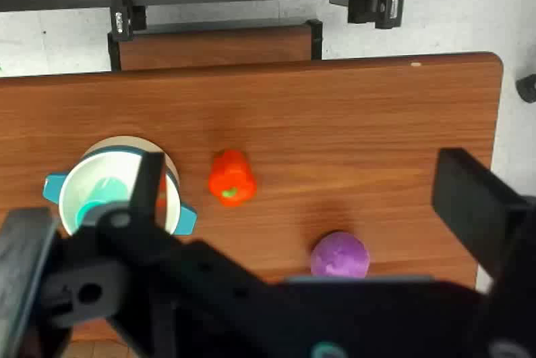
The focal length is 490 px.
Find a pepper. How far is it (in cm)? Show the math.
Pixel: (230, 181)
Endpoints: (220, 154), (239, 204)
Span in the image = sqrt((239 - 220)^2 + (204 - 154)^2) = 53 px
True span ≈ 5.9 cm
Distance from the camera = focal length * true span / span in the image = 490 * 5.9 / 53 = 54.5 cm
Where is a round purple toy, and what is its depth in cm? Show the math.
Pixel: (340, 255)
Endpoints: (312, 252), (369, 256)
Span in the image = sqrt((369 - 312)^2 + (256 - 252)^2) = 57 px
True span ≈ 6.5 cm
Distance from the camera = focal length * true span / span in the image = 490 * 6.5 / 57 = 55.9 cm
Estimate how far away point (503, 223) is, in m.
0.119
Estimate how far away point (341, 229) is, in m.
0.599
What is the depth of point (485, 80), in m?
0.538
